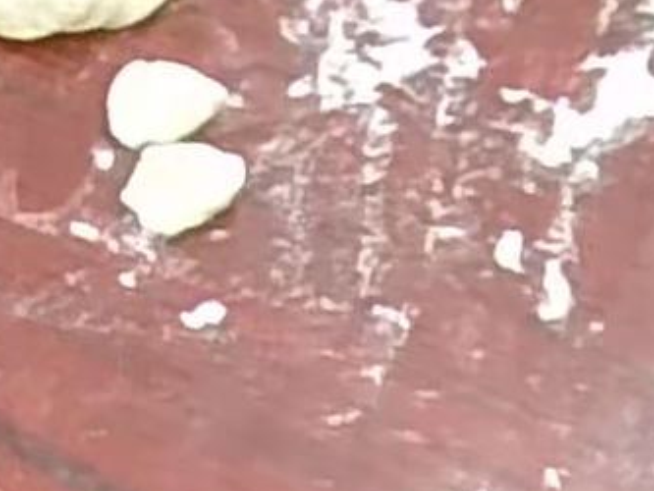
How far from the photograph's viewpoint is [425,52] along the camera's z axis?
398 millimetres

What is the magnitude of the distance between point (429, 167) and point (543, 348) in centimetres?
5.8

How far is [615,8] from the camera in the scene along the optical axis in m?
0.41

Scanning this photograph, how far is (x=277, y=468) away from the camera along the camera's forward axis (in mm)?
322

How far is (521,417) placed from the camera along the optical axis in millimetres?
329

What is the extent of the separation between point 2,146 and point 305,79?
7.9cm

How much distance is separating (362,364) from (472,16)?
0.11m

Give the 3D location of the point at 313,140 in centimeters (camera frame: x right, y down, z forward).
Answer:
(-0.4, -2.6, 37.7)

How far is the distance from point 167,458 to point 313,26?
0.440ft

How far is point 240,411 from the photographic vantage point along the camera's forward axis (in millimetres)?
329

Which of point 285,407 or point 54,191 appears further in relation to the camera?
point 54,191

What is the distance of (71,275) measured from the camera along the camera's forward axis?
0.35 m

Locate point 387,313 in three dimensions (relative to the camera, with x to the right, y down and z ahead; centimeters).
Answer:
(1.4, 1.6, 34.5)

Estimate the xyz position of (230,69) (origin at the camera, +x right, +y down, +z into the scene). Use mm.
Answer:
(-25, -45, 391)

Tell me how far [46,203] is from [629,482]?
15.2 cm

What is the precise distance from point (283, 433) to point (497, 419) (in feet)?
0.15

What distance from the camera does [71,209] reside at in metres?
0.36

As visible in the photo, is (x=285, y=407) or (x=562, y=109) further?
(x=562, y=109)

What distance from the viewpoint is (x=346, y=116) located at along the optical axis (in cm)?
38.2

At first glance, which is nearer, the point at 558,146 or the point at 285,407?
the point at 285,407

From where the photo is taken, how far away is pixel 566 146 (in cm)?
37.7
